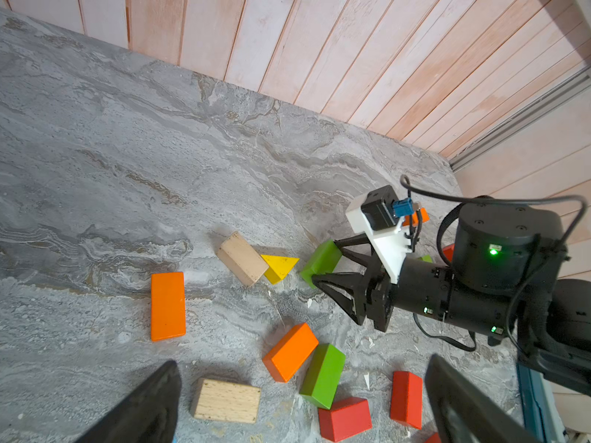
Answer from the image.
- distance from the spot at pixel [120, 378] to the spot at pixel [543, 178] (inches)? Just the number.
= 36.6
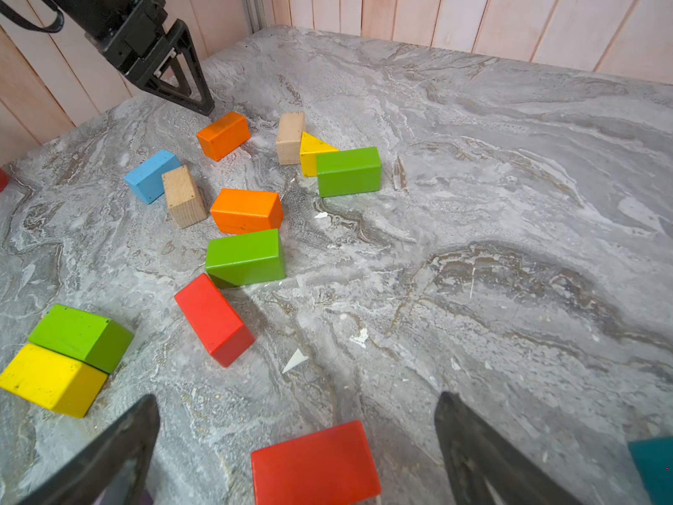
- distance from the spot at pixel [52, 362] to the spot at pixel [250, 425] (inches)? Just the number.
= 5.7
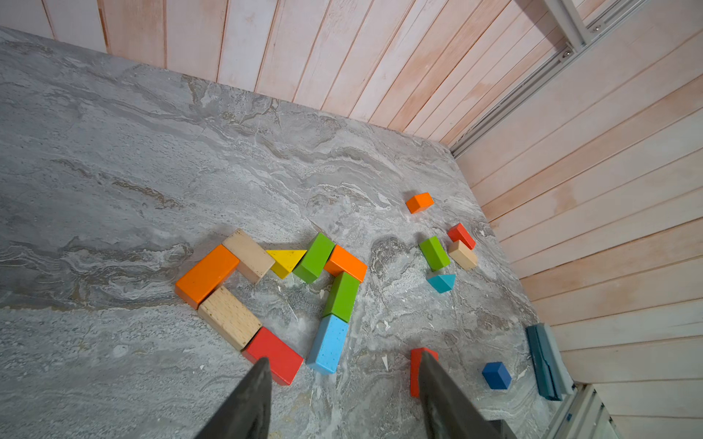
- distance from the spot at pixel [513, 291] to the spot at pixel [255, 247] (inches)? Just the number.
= 25.5
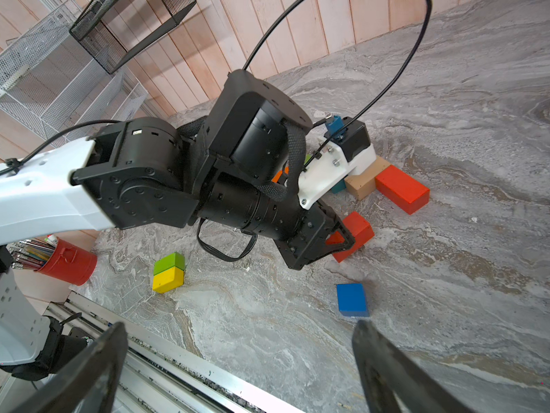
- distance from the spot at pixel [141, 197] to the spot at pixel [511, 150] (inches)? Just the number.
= 17.6
